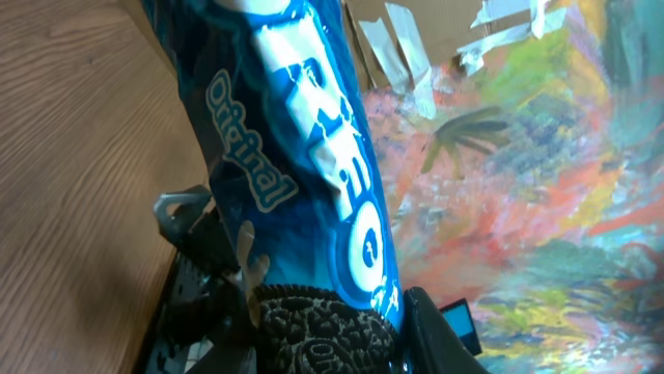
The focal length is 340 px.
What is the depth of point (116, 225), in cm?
51.1
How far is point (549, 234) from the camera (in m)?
1.368
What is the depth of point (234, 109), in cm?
7.2
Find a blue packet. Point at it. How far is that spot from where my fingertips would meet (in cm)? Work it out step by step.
Where the fingertips would meet: at (329, 307), depth: about 9.5 cm
Blue packet: at (259, 53), depth: about 6.7 cm
Ahead = object depth - fingertip depth = 6.7 - 9.5 = -2.8 cm
Right of the fingertips: about -1.4 cm
Down from the fingertips: about -6.1 cm
Total distance = sqrt(ahead^2 + right^2 + down^2) = sqrt((-2.8)^2 + (-1.4)^2 + (-6.1)^2) = 6.9 cm
